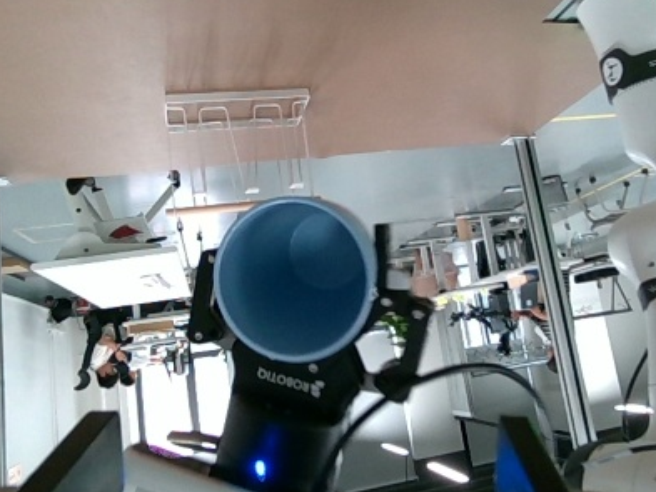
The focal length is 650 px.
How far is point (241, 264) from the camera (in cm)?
32.2
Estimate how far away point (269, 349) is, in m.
0.309
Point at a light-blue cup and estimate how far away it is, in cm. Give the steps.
Position in the image: (296, 261)
Edges: (284, 361), (304, 199)
Apparent size = √((304 - 284)² + (361 - 199)²) = 163 px
Real size ≈ 8.1 cm
Distance from the camera = focal length × real size / apparent size = 650 × 8.1 / 163 = 32.3 cm
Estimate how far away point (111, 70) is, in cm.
87.9
